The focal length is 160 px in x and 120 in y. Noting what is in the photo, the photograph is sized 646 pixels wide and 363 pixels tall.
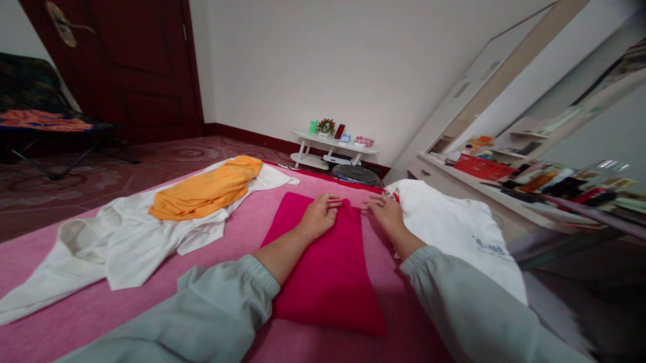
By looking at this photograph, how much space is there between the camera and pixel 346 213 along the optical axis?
1.236 feet

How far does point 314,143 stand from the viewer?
2045mm

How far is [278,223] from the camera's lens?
32.4 centimetres

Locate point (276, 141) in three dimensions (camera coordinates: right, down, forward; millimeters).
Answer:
(-663, -785, 2380)

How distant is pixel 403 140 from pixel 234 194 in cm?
191.7

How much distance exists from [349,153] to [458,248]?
1975 millimetres

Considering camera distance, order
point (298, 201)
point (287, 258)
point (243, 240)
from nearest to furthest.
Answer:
point (287, 258) < point (243, 240) < point (298, 201)

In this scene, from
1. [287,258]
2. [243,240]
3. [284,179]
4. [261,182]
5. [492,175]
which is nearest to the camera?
[287,258]

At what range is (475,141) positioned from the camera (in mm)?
1118

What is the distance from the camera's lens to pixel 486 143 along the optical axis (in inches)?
42.07

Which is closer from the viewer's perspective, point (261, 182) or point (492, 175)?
point (261, 182)

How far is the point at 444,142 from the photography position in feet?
3.985

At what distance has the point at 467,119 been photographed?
1135 millimetres

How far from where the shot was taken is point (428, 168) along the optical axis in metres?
1.006

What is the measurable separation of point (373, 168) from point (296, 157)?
1.057 metres

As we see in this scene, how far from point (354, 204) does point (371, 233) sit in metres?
0.108

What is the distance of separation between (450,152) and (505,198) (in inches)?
36.39

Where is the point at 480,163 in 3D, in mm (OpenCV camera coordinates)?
(861, -122, 829)

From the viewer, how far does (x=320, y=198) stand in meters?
0.329

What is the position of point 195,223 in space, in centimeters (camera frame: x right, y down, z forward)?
(-22.0, 10.1, 27.5)

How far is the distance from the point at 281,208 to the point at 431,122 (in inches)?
73.09

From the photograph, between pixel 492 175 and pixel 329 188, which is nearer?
pixel 329 188
